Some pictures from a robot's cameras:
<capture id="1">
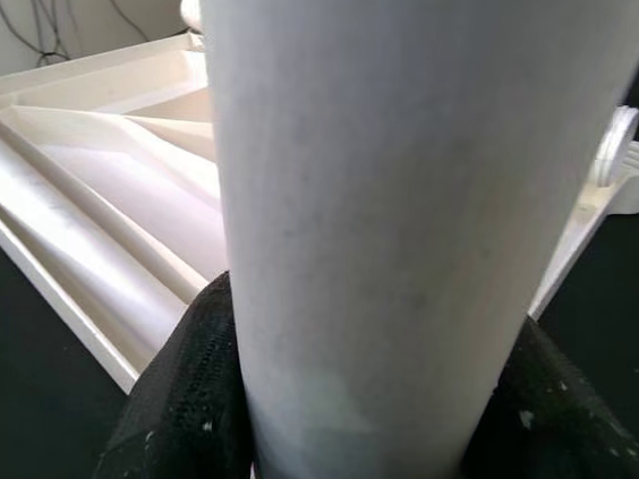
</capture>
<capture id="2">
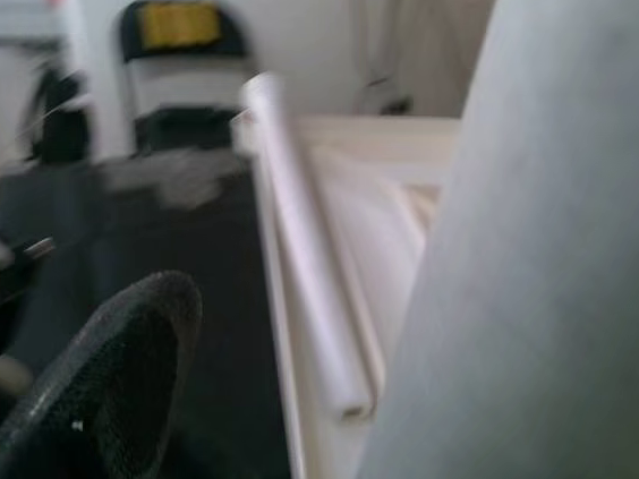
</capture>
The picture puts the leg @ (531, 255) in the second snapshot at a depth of 3 inches.
